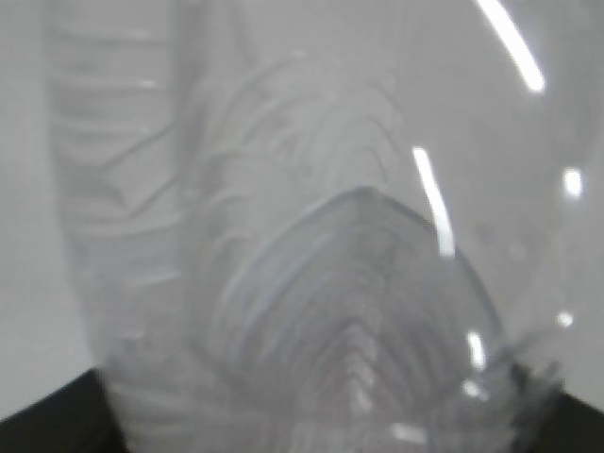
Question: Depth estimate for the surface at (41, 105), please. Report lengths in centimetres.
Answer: 35.4

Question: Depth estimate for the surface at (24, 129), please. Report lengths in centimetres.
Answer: 34.4

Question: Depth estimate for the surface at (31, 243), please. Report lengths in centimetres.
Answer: 36.9

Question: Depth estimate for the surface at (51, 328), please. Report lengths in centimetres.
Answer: 40.5

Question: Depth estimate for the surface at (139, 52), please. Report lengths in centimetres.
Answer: 41.2

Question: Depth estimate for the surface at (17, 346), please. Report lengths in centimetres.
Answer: 37.4

